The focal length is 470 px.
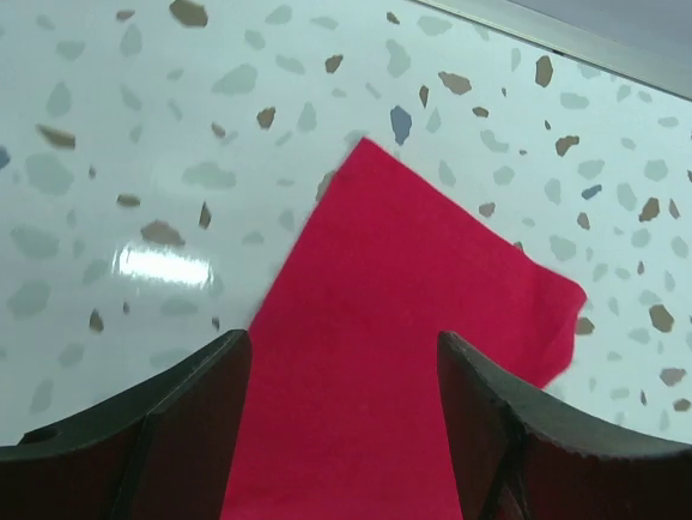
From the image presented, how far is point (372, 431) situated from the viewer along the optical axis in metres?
0.246

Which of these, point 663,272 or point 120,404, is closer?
point 120,404

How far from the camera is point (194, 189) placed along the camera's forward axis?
237 millimetres

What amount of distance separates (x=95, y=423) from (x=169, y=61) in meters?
0.209

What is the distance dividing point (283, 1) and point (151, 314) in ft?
0.581

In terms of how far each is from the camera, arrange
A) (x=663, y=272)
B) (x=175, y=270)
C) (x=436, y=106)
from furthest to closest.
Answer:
1. (x=663, y=272)
2. (x=436, y=106)
3. (x=175, y=270)

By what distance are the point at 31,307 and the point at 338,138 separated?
0.554 ft

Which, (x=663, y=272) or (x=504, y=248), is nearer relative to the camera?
(x=504, y=248)

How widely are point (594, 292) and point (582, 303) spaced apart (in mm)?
11

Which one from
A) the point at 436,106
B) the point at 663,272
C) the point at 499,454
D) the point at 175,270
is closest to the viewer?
the point at 499,454

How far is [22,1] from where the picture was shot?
0.742 feet

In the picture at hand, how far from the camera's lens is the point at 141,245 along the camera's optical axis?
0.230 meters

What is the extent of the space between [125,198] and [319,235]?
0.096m

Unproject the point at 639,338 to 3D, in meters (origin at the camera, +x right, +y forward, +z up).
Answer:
(0.187, 0.286, -0.050)

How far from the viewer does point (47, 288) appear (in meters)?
0.221

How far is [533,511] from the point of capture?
0.066 m

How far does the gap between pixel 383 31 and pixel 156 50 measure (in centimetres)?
12.1

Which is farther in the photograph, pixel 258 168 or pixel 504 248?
pixel 504 248

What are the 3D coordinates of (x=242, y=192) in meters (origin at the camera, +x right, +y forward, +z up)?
(-0.053, 0.241, 0.035)

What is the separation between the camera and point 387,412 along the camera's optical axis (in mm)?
248

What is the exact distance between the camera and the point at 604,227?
285 mm

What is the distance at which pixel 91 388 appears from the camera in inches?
8.75

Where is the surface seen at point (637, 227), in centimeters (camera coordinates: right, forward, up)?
(18.8, 29.0, 2.1)
